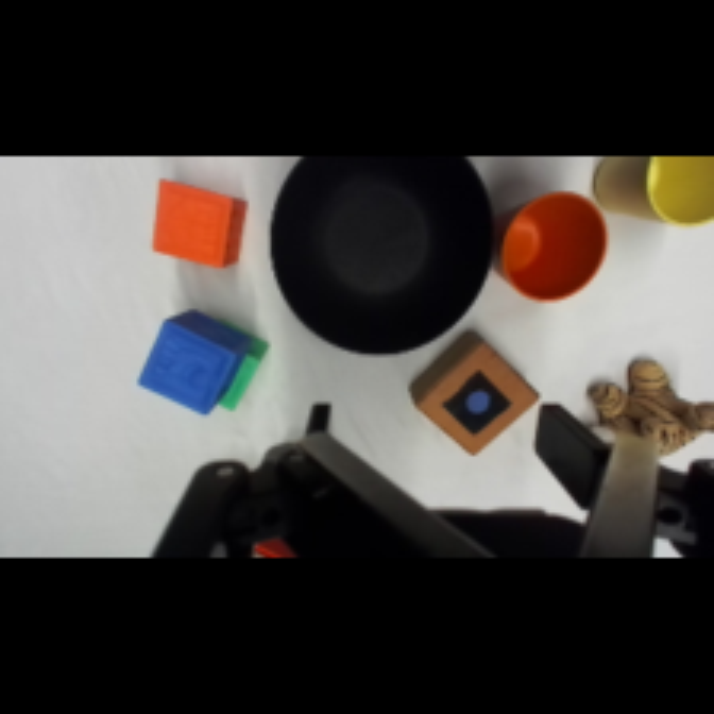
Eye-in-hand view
- Give me the direct distance from the surface at column 517, row 345 to the surface at column 11, row 530. (Unit: mm) Roughly is fine.
- 607 mm
- Give me the direct distance from the surface at column 119, row 476 to the surface at column 192, row 224. (Unit: mm) Roughly is fine.
- 301 mm
- Give me the direct distance from the surface at column 148, row 275 to the surface at column 553, row 272. (Unit: mm) Roughly is fine.
- 366 mm
